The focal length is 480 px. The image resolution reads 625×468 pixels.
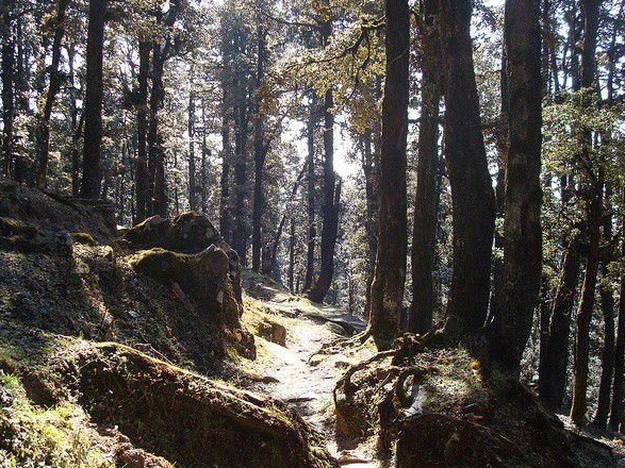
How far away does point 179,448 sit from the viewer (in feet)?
11.4

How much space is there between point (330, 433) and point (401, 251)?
13.3 feet

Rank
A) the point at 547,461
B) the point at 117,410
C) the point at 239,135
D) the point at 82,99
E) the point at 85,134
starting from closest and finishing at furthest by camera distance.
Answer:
the point at 117,410 < the point at 547,461 < the point at 85,134 < the point at 82,99 < the point at 239,135

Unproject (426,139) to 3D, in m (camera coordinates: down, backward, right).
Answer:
(-2.27, -11.53, 2.74)

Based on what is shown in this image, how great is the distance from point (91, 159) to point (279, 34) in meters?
17.2

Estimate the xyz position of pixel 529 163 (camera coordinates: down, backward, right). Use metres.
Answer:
(-0.92, -6.25, 2.82)

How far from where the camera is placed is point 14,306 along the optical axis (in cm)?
463

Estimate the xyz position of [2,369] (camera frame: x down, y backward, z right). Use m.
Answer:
(0.86, -2.96, -1.95)

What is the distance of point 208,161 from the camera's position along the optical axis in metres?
41.9

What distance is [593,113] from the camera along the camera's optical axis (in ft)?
35.1

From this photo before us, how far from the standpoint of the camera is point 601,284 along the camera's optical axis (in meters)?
13.0

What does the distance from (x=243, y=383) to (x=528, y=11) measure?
21.7ft

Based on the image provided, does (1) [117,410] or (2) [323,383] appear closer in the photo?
(1) [117,410]

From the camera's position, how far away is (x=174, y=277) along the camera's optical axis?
8.37 meters

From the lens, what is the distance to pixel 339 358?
29.2 feet

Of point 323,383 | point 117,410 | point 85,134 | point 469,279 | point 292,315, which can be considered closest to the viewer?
point 117,410

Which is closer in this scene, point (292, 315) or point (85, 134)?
point (85, 134)

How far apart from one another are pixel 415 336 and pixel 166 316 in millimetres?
3807

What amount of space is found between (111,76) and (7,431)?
20.5m

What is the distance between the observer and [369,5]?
15.5 metres

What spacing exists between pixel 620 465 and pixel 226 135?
92.5 ft

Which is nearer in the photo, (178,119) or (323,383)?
(323,383)

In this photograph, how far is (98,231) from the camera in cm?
929
